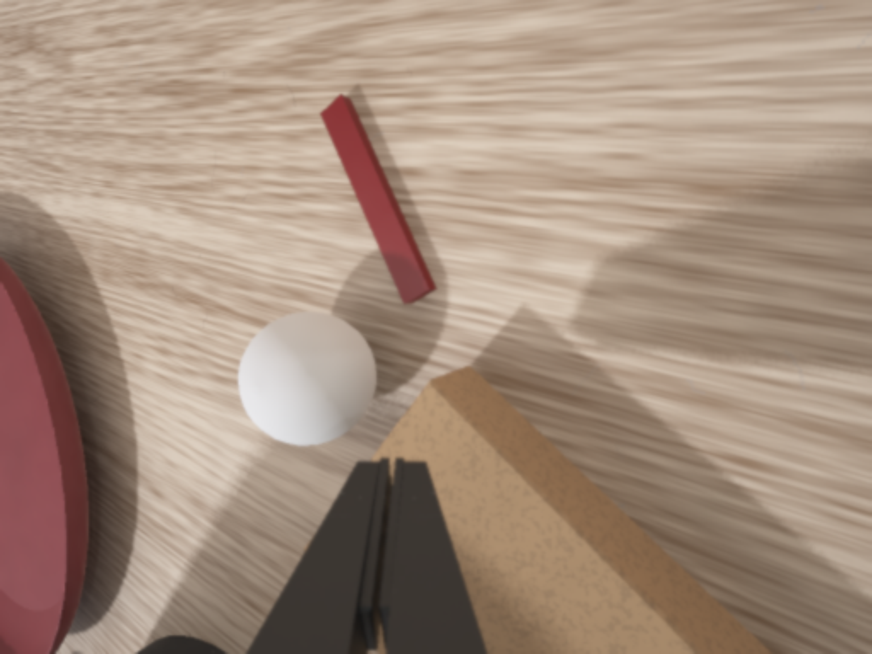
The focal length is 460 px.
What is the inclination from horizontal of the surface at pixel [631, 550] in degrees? 90°
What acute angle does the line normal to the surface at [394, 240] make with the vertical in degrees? 1°
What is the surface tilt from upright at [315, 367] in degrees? 38°
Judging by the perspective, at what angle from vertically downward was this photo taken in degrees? 30°
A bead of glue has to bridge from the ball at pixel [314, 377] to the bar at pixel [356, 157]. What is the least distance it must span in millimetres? 16mm
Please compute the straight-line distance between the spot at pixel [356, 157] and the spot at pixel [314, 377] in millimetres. 69mm
